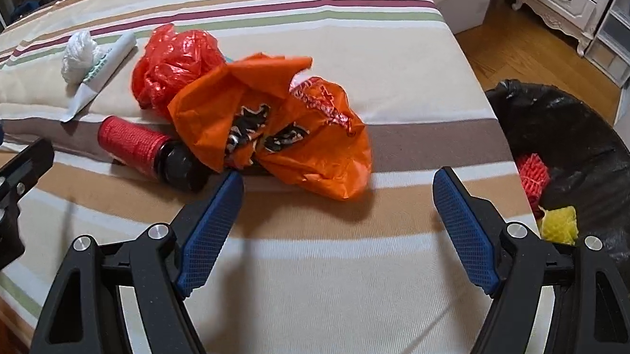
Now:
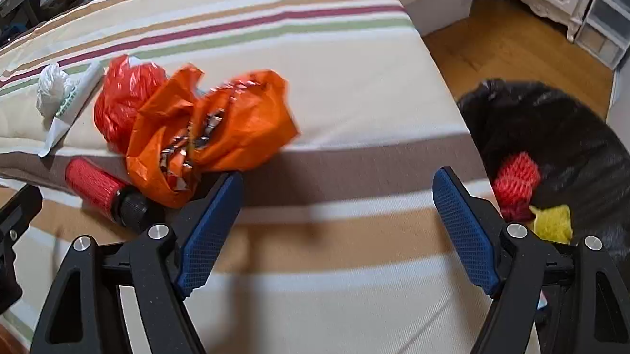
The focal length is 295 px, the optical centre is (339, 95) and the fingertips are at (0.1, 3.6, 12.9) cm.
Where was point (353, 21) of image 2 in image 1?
[388, 12]
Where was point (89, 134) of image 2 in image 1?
[119, 102]
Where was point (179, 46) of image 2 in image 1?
[216, 23]
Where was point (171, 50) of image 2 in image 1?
[208, 26]
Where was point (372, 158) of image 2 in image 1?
[410, 134]
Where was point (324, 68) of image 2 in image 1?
[364, 51]
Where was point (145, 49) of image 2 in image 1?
[181, 23]
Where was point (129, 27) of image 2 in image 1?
[162, 3]
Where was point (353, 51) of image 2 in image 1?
[390, 39]
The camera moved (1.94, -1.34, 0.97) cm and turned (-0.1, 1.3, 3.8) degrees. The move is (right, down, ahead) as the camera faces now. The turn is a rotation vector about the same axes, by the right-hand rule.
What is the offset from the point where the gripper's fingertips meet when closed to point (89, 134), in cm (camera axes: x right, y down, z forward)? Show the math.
Same point in image 1: (119, 102)
Lens distortion: too large to triangulate
Estimated depth ≈ 15.1 cm
Right of the camera ≈ -17.7 cm
Down from the camera ≈ 2.8 cm
Offset = (right, down, depth) − fingertips = (-17.7, 2.8, 15.1) − (0.1, 3.6, 12.9) = (-17.8, -0.8, 2.2) cm
Would the fingertips close on that exact spot? no
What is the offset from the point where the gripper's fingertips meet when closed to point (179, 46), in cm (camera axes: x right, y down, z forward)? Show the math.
Same point in image 1: (216, 23)
Lens distortion: too large to triangulate
Estimated depth ≈ 20.8 cm
Right of the camera ≈ -12.8 cm
Down from the camera ≈ -3.9 cm
Offset = (right, down, depth) − fingertips = (-12.8, -3.9, 20.8) − (0.1, 3.6, 12.9) = (-12.9, -7.5, 7.9) cm
Would the fingertips close on that exact spot? no
